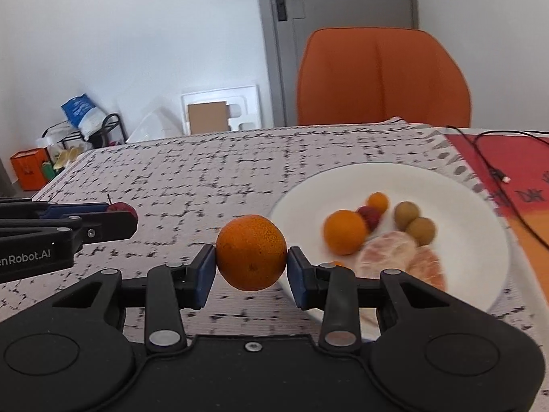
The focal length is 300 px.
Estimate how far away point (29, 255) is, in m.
0.095
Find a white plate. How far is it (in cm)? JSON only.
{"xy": [470, 245], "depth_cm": 20.2}
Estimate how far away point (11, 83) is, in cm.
177.5
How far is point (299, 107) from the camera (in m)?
0.666
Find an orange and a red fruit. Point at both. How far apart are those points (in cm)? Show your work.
Orange: at (250, 245), depth: about 13.5 cm
Red fruit: at (370, 215), depth: about 25.1 cm
Offset across the image: about 10.5 cm
Depth offset = 25.1 - 13.5 = 11.6 cm
Distance = sqrt(offset across the image^2 + depth offset^2) = sqrt(10.5^2 + 11.6^2) = 15.6 cm
